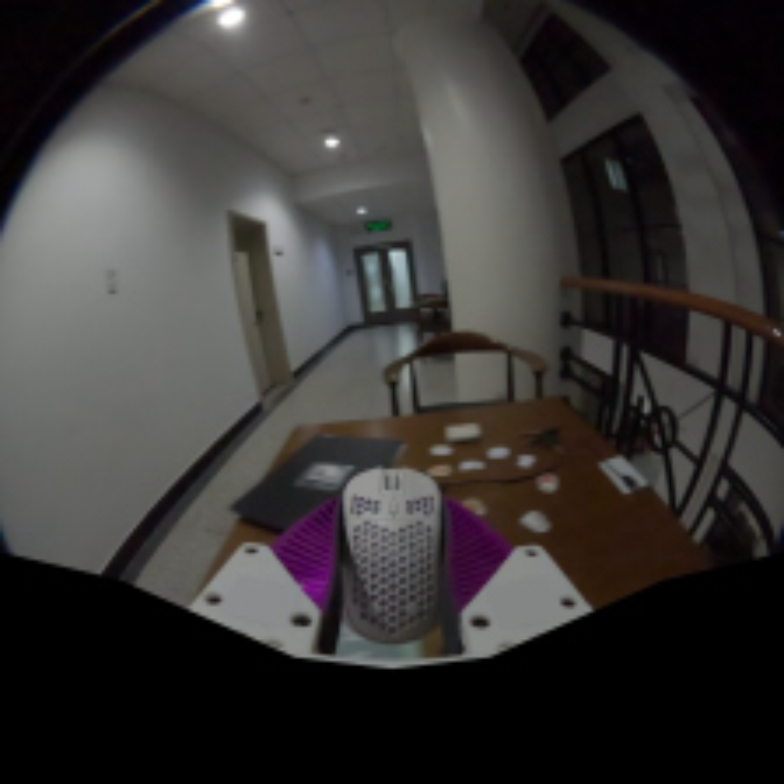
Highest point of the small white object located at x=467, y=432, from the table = 0.017 meters
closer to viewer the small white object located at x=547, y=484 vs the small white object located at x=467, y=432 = the small white object located at x=547, y=484
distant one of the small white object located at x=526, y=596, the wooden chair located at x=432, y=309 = the wooden chair
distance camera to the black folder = 0.595 meters
